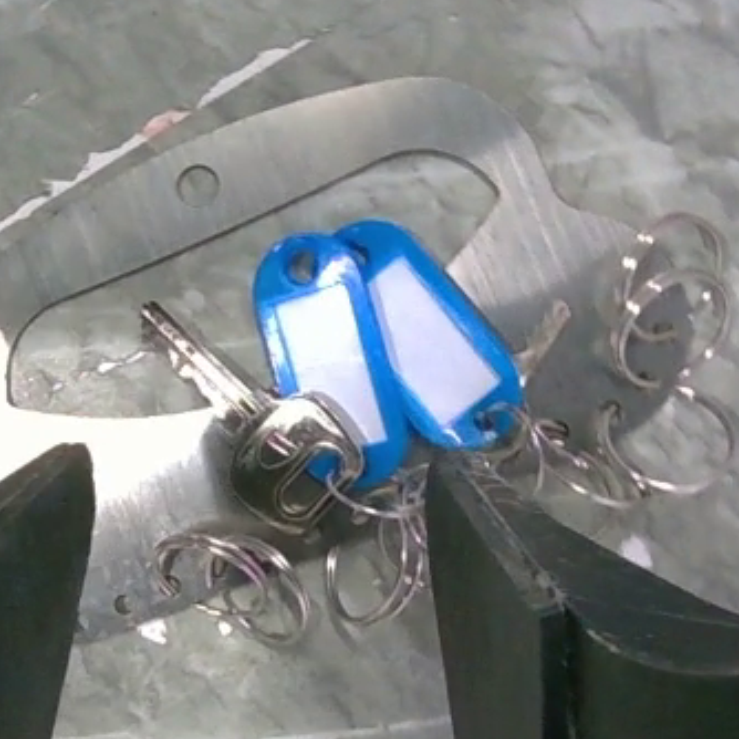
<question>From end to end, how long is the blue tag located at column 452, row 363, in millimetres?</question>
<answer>roughly 44 mm</answer>
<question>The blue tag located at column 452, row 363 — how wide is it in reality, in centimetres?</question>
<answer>roughly 1.8 cm</answer>
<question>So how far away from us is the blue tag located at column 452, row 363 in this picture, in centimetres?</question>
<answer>roughly 17.6 cm</answer>
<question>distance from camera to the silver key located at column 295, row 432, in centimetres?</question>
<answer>roughly 18.2 cm</answer>
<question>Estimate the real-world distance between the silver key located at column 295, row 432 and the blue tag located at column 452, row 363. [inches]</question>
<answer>roughly 1.3 in</answer>
